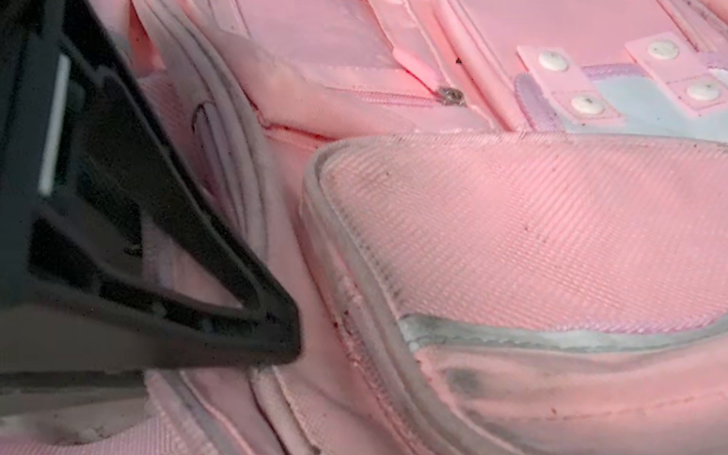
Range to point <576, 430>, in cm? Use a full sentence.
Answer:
The range from the camera to point <576, 430> is 13 cm.
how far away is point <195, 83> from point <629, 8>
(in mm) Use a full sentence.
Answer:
The distance of point <629, 8> from point <195, 83> is about 220 mm.
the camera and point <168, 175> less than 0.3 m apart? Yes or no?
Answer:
Yes
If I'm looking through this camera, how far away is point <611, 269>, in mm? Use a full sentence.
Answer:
Point <611, 269> appears at a camera distance of 175 mm.
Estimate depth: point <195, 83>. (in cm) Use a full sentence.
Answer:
The z-distance from the camera to point <195, 83> is 20 cm.
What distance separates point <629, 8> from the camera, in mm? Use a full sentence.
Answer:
The depth of point <629, 8> is 327 mm.
